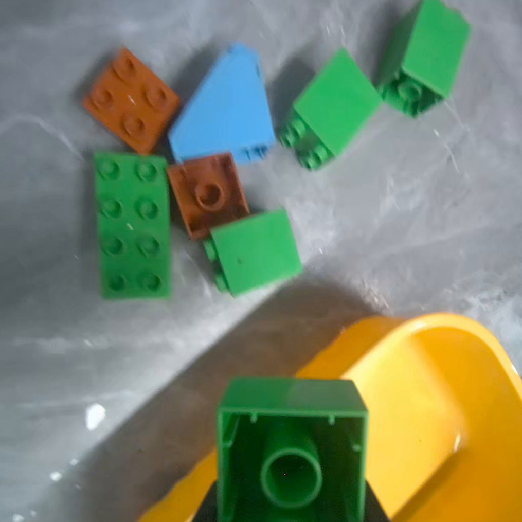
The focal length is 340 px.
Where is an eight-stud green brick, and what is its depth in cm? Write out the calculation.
Pixel: (132, 180)
Endpoints: (98, 226), (169, 223)
Size in the image = sqrt((169 - 98)**2 + (226 - 223)**2) = 71 px
Actual size ~ 3.2 cm
Depth = focal length * actual size / size in the image = 340 * 3.2 / 71 = 15.3 cm
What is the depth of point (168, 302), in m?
0.191
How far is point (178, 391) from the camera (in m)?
0.199
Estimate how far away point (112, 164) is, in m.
0.158
